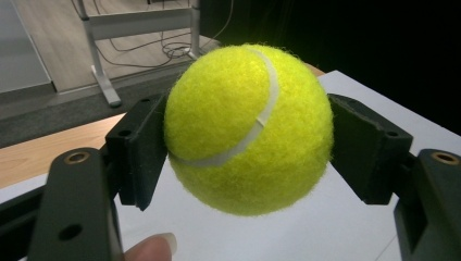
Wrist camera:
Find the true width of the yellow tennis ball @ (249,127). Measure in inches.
2.7 inches
